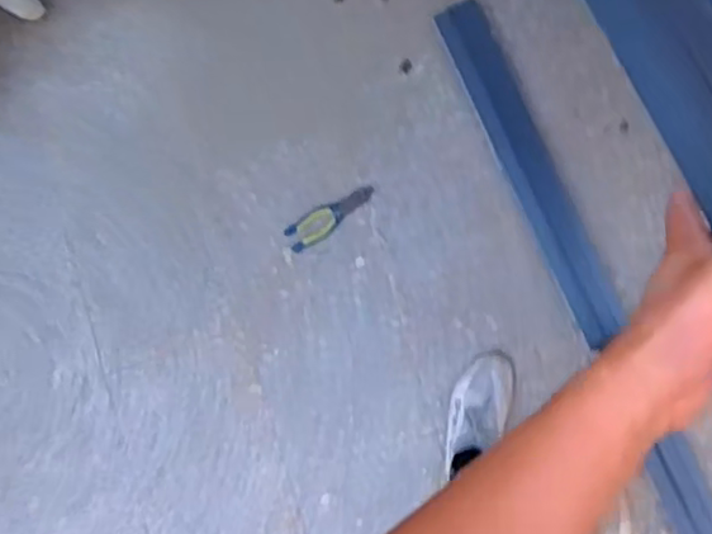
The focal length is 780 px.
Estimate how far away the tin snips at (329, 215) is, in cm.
148.3
